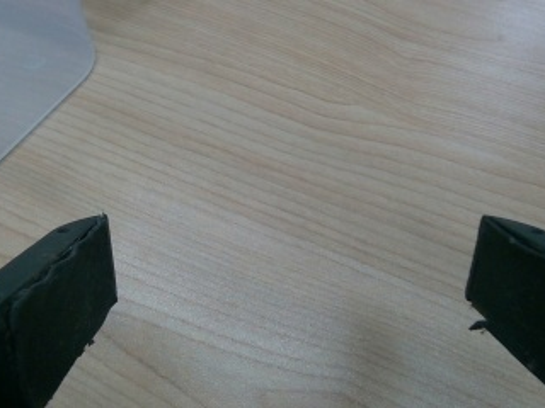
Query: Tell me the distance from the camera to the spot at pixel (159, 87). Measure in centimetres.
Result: 16.9 cm
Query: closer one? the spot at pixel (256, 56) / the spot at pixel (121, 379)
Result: the spot at pixel (121, 379)
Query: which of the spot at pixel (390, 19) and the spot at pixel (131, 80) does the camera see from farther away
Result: the spot at pixel (390, 19)
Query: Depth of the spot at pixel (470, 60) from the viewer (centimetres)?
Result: 20.4 cm
